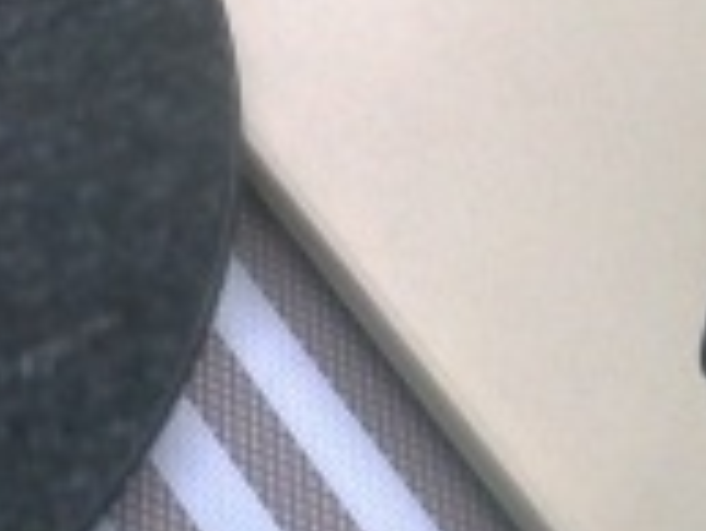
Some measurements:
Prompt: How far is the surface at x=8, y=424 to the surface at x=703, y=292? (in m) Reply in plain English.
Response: The actual distance between the surface at x=8, y=424 and the surface at x=703, y=292 is close to 0.137 m.

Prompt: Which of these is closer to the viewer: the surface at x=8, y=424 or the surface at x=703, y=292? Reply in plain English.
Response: Comparing how far the surface at x=8, y=424 and the surface at x=703, y=292 are from the camera, the nearer is the surface at x=8, y=424.

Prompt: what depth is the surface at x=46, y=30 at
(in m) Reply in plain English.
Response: The surface at x=46, y=30 is at a depth of 0.192 m.

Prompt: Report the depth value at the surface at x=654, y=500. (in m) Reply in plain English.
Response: The surface at x=654, y=500 has a depth from the camera of 0.219 m.

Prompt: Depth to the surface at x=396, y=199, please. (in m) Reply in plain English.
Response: As far as I can tell, the surface at x=396, y=199 is 0.223 m from the camera.

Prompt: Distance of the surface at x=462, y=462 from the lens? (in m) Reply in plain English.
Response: From the lens, the surface at x=462, y=462 is about 0.209 m away.

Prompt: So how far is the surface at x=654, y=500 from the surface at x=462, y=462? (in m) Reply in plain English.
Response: The estimated distance from the surface at x=462, y=462 to the surface at x=654, y=500 is 0.034 m.

